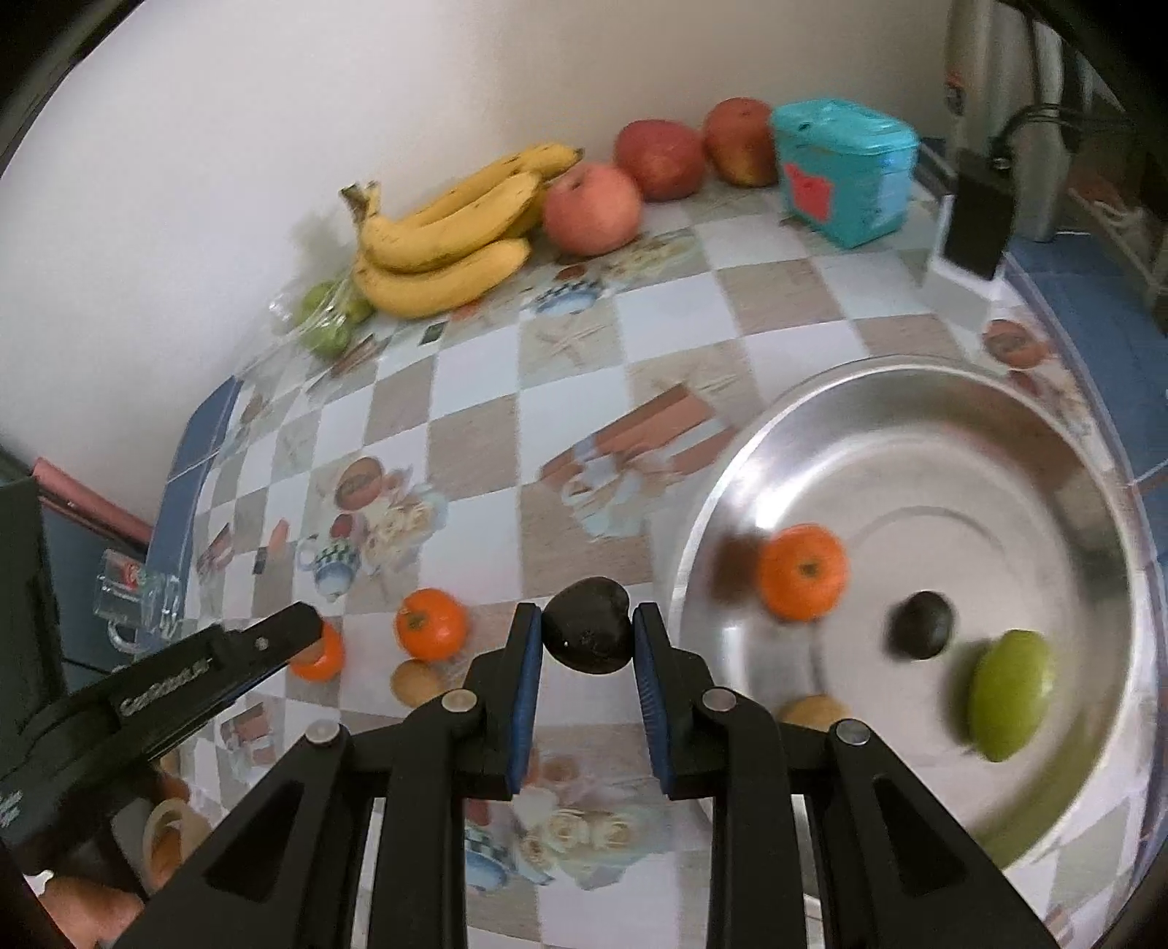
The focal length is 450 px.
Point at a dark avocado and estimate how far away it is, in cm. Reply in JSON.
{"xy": [587, 635], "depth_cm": 11.3}
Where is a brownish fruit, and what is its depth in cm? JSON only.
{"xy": [815, 712], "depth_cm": 13.3}
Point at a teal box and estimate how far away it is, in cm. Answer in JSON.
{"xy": [844, 171], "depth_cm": 17.0}
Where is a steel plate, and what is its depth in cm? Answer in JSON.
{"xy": [949, 438], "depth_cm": 15.5}
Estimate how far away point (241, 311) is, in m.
0.429
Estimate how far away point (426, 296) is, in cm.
30.9
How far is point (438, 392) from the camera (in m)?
0.286
